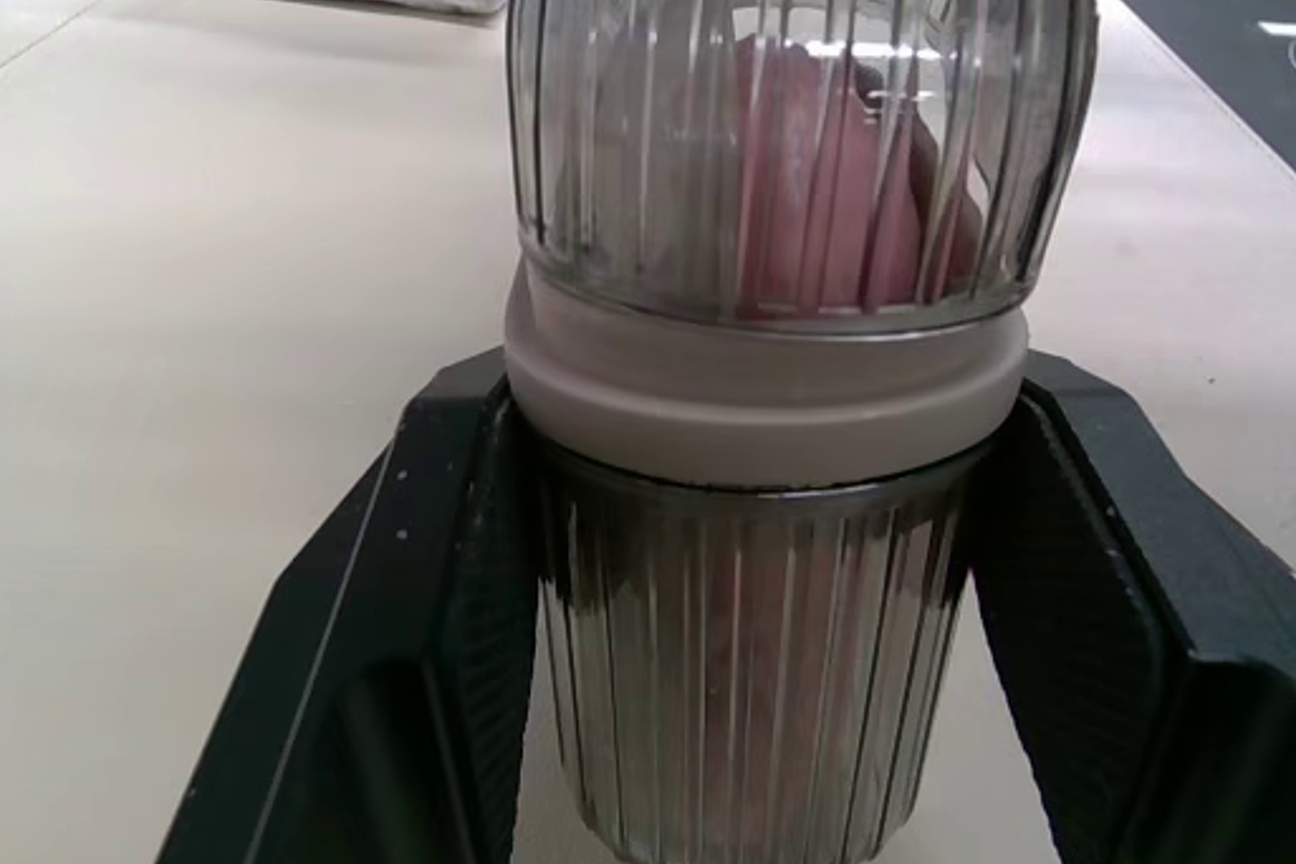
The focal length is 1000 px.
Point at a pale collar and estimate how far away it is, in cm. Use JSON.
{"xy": [761, 397], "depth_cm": 6.7}
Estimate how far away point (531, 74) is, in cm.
6.9
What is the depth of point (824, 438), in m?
0.07
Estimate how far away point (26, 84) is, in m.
0.28
